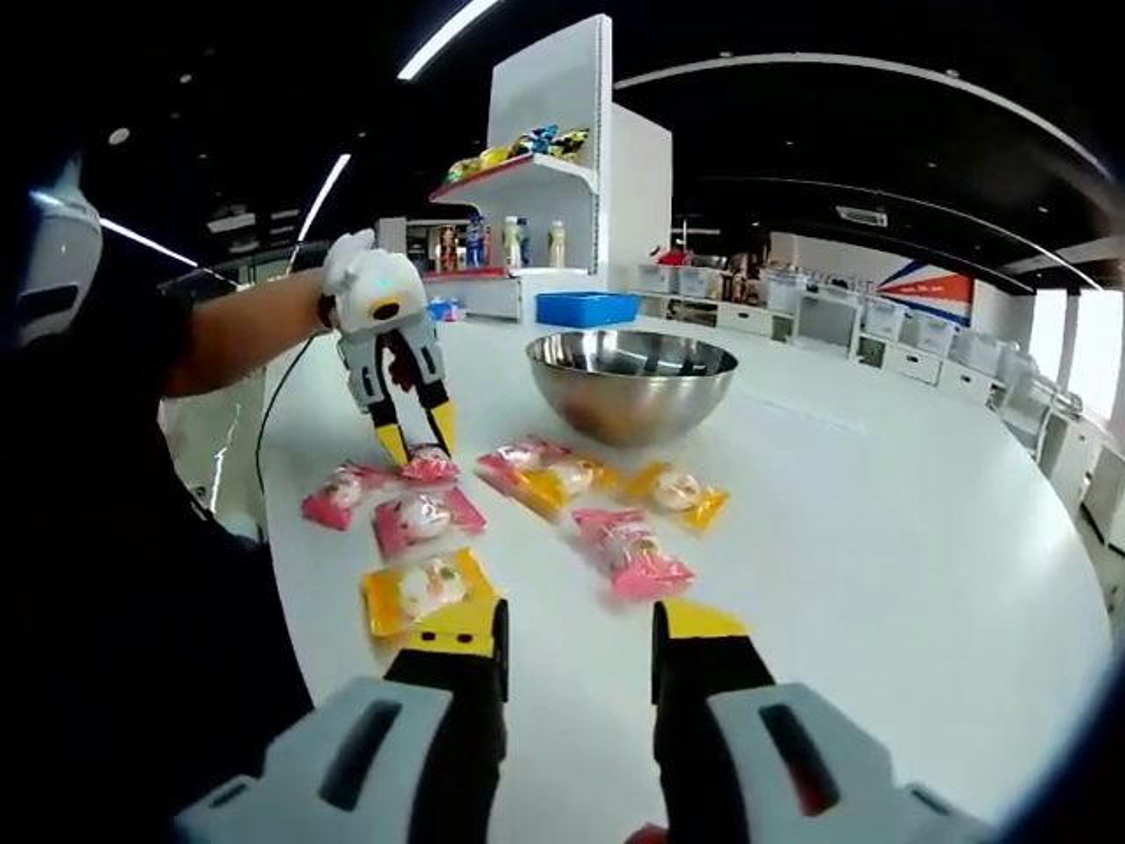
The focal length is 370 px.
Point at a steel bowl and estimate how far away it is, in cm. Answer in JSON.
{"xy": [630, 387], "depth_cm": 26.5}
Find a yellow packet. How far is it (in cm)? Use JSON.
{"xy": [405, 593], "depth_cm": 16.1}
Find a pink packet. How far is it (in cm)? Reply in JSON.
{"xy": [412, 519], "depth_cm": 21.8}
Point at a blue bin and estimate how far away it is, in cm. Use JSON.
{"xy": [591, 308], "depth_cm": 99.3}
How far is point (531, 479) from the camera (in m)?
0.276
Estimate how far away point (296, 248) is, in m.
4.690
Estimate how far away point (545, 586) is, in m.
0.195
